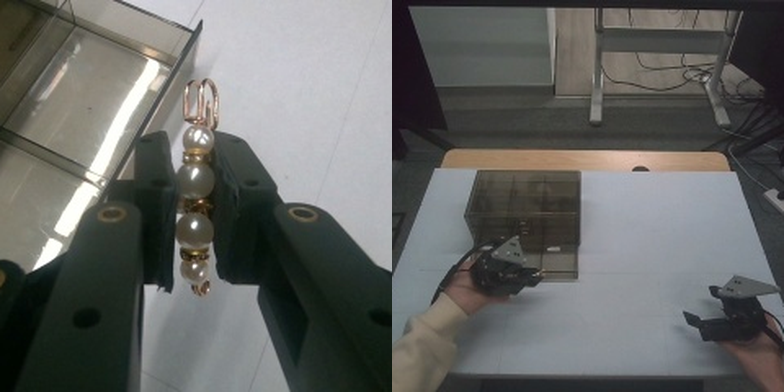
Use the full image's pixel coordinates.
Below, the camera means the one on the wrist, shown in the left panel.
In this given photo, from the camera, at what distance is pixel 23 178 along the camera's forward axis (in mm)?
152

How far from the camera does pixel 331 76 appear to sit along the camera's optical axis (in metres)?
0.186

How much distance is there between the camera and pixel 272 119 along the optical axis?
173mm

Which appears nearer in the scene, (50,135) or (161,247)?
(161,247)

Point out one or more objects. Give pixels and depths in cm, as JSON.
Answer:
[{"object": "pearl-and-gold bead ornament", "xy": [195, 203], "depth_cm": 10.2}]

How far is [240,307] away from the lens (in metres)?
0.143

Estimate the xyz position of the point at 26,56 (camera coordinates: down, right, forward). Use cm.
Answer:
(-7.1, -8.6, 17.2)

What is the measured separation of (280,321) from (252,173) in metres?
0.035

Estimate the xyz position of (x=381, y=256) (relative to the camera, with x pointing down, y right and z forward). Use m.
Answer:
(0.026, 0.077, 0.156)

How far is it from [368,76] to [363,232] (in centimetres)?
8.4

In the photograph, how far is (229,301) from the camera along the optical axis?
0.143 meters

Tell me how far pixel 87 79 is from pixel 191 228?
113 mm

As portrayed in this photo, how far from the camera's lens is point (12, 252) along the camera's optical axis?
0.141 metres

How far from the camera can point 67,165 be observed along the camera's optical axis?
15.6 cm

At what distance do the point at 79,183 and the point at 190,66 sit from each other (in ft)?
0.261

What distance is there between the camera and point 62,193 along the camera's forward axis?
152 millimetres

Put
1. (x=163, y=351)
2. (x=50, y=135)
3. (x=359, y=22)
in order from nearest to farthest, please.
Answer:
(x=163, y=351), (x=50, y=135), (x=359, y=22)

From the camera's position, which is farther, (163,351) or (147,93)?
(147,93)
